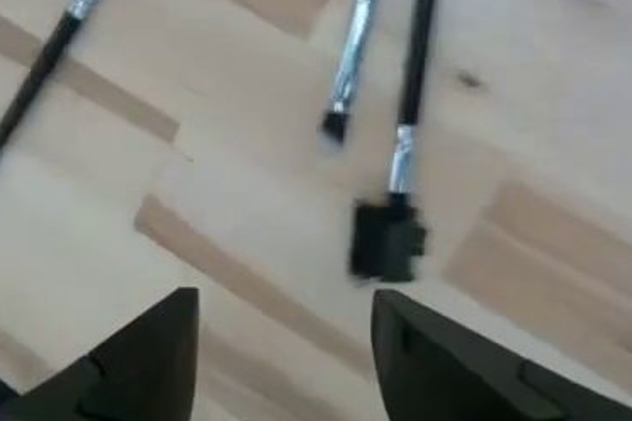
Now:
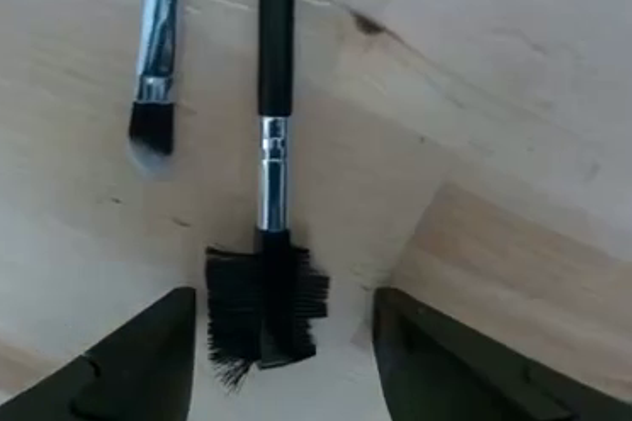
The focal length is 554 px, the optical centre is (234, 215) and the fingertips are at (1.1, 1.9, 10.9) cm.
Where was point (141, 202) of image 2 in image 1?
[320, 171]
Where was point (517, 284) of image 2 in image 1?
[554, 251]
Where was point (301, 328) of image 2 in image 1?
[407, 258]
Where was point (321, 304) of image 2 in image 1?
[419, 247]
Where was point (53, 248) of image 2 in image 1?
[266, 192]
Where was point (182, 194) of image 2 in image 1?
[346, 169]
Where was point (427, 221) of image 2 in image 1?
[495, 203]
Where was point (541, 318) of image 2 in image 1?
[568, 277]
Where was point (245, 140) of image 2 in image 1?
[388, 142]
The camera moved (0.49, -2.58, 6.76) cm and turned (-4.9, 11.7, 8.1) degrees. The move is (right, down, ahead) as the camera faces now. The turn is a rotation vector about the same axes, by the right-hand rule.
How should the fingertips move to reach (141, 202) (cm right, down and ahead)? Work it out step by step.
Same point in image 1: (320, 171)
Lens distortion: small
Corrected for the turn = (320, 171) rotated by (4.9, -11.7, -8.1) degrees = (196, 120)
Parallax in y = 120 − 202 = -82 px
Pixels from centre = 120 − 215 = -95 px
Depth = (focal length × move down − pixels from centre × move ahead) ÷ parallax = (554 × (-2.58) − (-95) × 6.76) ÷ (-82) = (-1429.32 − (-642.2)) ÷ (-82) = -787.12 ÷ (-82) = 9.6 cm
Right of the camera = (x − centre x) × depth ÷ focal length = (141 − 234) × 9.6 ÷ 554 = -1.6 cm
Down from the camera = (y − centre y) × depth ÷ focal length = (202 − 215) × 9.6 ÷ 554 = -0.2 cm
From the fingertips = (right, down, depth) − fingertips = (-1.6, -0.2, 9.6) − (1.1, 1.9, 10.9) = (-2.7, -2.1, -1.3) cm
Between the fingers? no
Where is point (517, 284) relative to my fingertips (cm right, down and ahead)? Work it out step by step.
Same point in image 1: (554, 251)
Lens distortion: small
Corrected for the turn = (554, 251) rotated by (4.9, -11.7, -8.1) degrees = (416, 169)
Parallax in y = 169 − 284 = -115 px
Pixels from centre = 169 − 215 = -46 px
Depth = (focal length × move down − pixels from centre × move ahead) ÷ parallax = (554 × (-2.58) − (-46) × 6.76) ÷ (-115) = (-1429.32 − (-310.96)) ÷ (-115) = -1118.36 ÷ (-115) = 9.7 cm
Right of the camera = (x − centre x) × depth ÷ focal length = (517 − 234) × 9.7 ÷ 554 = 5.0 cm
Down from the camera = (y − centre y) × depth ÷ focal length = (284 − 215) × 9.7 ÷ 554 = 1.2 cm
From the fingertips = (right, down, depth) − fingertips = (5.0, 1.2, 9.7) − (1.1, 1.9, 10.9) = (3.9, -0.7, -1.2) cm
Between the fingers? maybe
